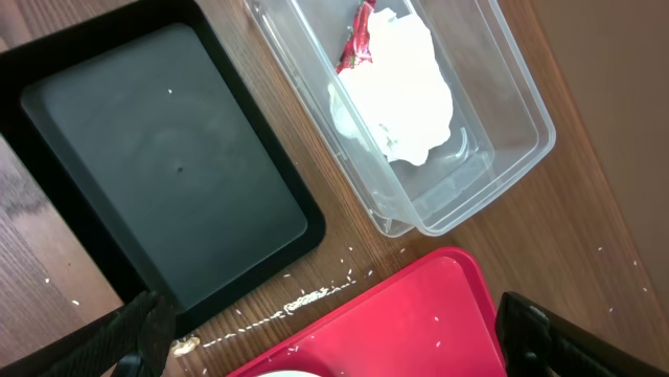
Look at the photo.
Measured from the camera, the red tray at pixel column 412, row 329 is 40.4 cm away.
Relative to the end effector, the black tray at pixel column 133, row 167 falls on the left.
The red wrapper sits 32.1 cm from the gripper's fingertips.
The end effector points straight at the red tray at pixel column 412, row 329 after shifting 9.3 cm to the right and 25.6 cm down.
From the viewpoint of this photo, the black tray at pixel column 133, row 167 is 32.0 cm away.
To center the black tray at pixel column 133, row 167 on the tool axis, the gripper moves 19.1 cm to the left and 5.0 cm down.
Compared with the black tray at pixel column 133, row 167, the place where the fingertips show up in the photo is lower.
